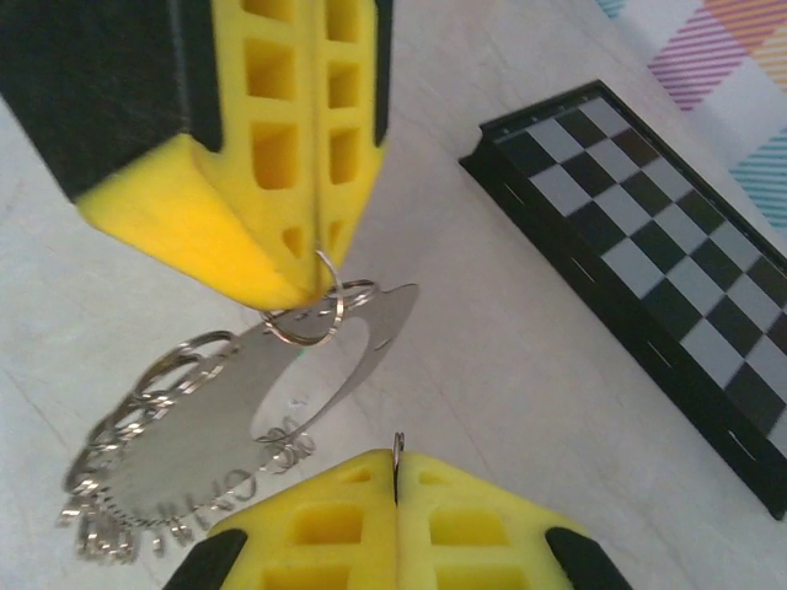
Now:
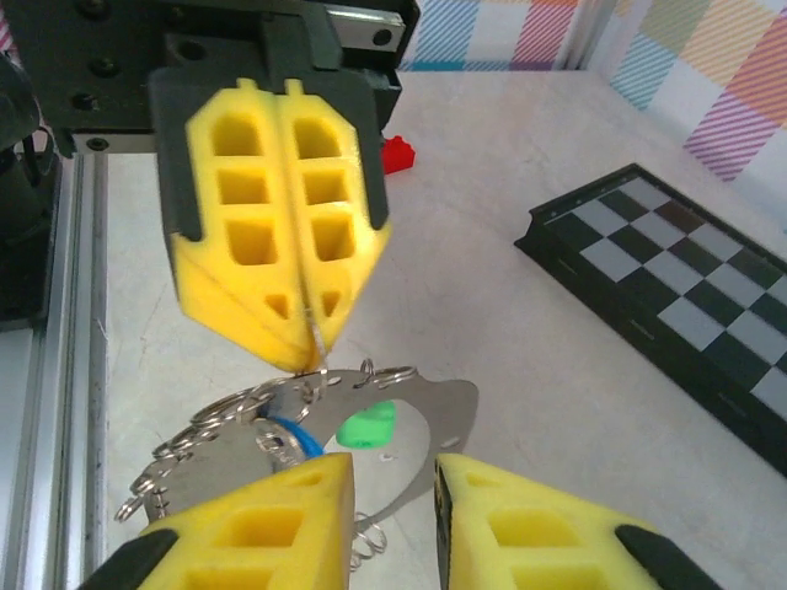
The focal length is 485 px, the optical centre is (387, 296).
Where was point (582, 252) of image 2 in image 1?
[531, 179]
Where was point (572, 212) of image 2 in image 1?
[526, 130]
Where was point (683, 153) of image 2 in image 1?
[646, 73]
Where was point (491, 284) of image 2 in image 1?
[429, 207]
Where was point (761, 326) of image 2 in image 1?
[698, 274]
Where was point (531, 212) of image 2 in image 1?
[482, 126]
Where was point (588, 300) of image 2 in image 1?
[531, 233]
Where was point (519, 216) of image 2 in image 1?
[468, 130]
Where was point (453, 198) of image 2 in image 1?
[395, 100]
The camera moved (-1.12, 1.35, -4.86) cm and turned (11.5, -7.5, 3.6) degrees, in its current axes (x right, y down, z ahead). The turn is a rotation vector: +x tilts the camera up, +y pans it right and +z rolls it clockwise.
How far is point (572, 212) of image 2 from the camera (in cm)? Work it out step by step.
In image 1: (526, 130)
Lens distortion: small
Without the rotation = (526, 130) rotated by (-11.5, 7.5, -3.6) degrees = (581, 218)
Disparity in x = 581 − 572 = 9 px, too small to triangulate
Depth ≈ 44.8 cm
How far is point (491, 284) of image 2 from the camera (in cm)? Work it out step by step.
In image 1: (429, 207)
Lens distortion: small
Without the rotation = (429, 207) rotated by (-11.5, 7.5, -3.6) degrees = (490, 300)
Disparity in y = 300 − 284 = 16 px
Pixels from centre = 300 − 296 = 4 px
Depth = (focal length × move down − pixels from centre × move ahead) ÷ disparity = (485 × 1.35 − 4 × (-4.86)) ÷ 16 = (654.75 − (-19.44)) ÷ 16 = 674.19 ÷ 16 = 42.1 cm
